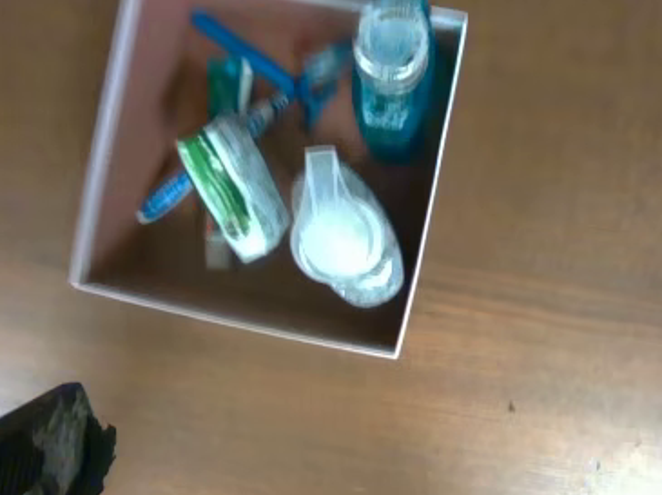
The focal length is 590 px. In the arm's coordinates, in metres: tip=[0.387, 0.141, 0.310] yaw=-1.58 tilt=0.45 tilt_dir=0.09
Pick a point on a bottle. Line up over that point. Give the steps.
Bottle: pixel (347, 251)
Spot straight below the gripper: (396, 274)
Gap right in the picture ≈ -0.021 m
Gap up in the picture ≈ 0.015 m
Picture right, in the arm's axes = (cos(yaw), sin(yaw)) = (cos(-1.58), sin(-1.58)) = (-0.009, -1.000)
Picture up, in the arm's axes = (-sin(yaw), cos(yaw)) = (1.000, -0.009)
Move = gap right * picture right + gap up * picture up = -0.021 * (-0.009, -1.000) + 0.015 * (1.000, -0.009) = (0.015, 0.021) m
Goal = tip + move = (0.387, 0.141) + (0.015, 0.021) = (0.402, 0.162) m
Distance to move = sqrt(0.015^2 + 0.021^2) = 0.026 m
Lined up before the move (within 0.02 m)? 0.026 >= 0.02, so no
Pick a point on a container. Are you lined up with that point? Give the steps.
Container: pixel (136, 263)
Spot straight below the gripper: (396, 274)
Gap right in the picture ≈ -0.182 m
Gap up in the picture ≈ -0.005 m
Picture right, in the arm's axes = (cos(yaw), sin(yaw)) = (cos(-1.58), sin(-1.58)) = (-0.009, -1.000)
Picture up, in the arm's axes = (-sin(yaw), cos(yaw)) = (1.000, -0.009)
Move = gap right * picture right + gap up * picture up = -0.182 * (-0.009, -1.000) + (-0.005) * (1.000, -0.009) = (-0.003, 0.182) m
Goal = tip + move = (0.387, 0.141) + (-0.003, 0.182) = (0.384, 0.323) m
Distance to move = sqrt((-0.003)^2 + 0.182^2) = 0.182 m
Lined up (within 0.02 m)? 0.182 >= 0.02, so no
